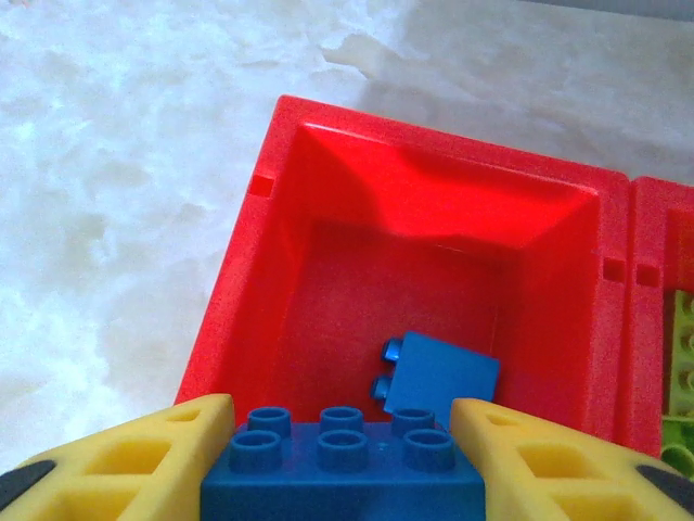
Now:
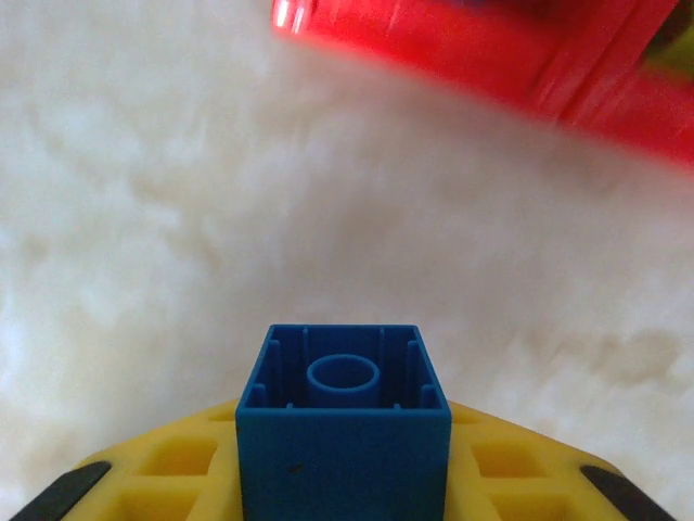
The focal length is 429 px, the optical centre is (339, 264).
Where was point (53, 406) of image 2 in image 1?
out of view
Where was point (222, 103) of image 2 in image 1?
out of view
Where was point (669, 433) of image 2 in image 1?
out of view
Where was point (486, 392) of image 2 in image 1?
out of view
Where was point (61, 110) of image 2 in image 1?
out of view
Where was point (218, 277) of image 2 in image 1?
out of view
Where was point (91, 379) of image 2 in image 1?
out of view
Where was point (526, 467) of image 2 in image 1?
on the gripper
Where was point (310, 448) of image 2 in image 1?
moved
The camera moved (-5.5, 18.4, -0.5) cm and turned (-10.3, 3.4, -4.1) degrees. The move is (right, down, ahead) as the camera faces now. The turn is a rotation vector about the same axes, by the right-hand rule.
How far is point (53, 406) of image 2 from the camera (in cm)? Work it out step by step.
Match in image 1: out of view, so can't triangulate
Depth ≈ 16.8 cm
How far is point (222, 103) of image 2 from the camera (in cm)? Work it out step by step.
Match in image 1: out of view, so can't triangulate
Depth ≈ 18.7 cm
